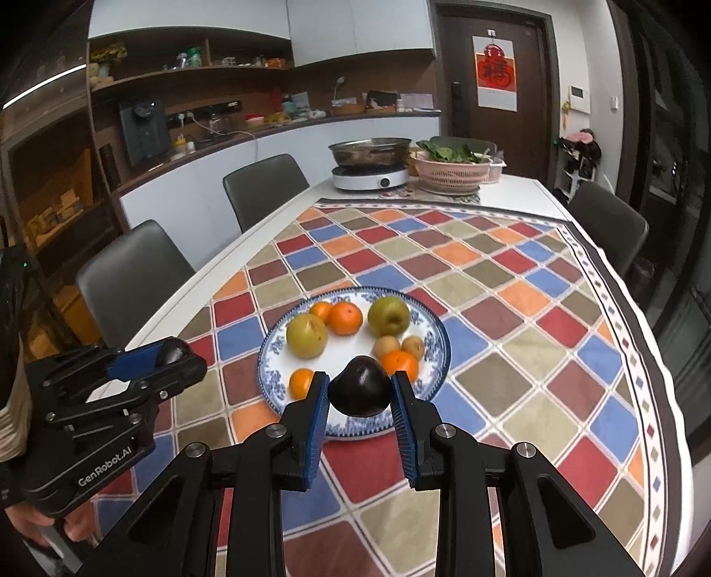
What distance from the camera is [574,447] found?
0.180 m

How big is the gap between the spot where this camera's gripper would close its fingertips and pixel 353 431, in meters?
0.123

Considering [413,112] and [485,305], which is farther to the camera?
[413,112]

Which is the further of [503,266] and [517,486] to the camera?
[503,266]

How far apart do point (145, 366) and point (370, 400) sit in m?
0.147

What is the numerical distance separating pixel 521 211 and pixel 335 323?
2.012 feet

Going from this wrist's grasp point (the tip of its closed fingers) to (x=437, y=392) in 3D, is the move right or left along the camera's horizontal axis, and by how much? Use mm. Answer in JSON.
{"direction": "right", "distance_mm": 73}

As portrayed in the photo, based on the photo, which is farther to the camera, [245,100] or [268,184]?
[245,100]

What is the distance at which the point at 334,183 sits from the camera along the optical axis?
0.803 m

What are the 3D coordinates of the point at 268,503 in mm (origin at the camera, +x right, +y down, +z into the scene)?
(-21, 47, 50)

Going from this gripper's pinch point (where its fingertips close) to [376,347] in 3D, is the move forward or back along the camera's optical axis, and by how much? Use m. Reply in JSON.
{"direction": "forward", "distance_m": 0.166}

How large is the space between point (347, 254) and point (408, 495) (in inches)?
15.85

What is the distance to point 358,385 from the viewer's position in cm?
10.9

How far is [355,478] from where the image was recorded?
0.203m

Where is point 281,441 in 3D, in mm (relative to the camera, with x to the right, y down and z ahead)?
(-24, 41, 73)

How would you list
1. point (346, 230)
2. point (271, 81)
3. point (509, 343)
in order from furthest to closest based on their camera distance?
point (271, 81)
point (346, 230)
point (509, 343)

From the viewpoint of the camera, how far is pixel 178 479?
0.169 feet

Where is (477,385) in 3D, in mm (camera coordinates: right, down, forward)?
(123, 83, 260)

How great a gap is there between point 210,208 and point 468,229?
106.5cm

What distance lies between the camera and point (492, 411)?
9.22 inches

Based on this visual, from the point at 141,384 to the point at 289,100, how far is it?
254.8 centimetres

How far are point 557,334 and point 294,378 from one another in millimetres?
329

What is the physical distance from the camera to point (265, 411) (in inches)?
10.35

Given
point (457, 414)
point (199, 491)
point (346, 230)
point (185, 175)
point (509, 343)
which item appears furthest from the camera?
point (185, 175)

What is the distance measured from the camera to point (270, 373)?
0.288m

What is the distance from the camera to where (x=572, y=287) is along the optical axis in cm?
36.0

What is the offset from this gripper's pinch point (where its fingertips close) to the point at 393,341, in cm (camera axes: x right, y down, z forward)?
(3.5, 0.2, 16.1)
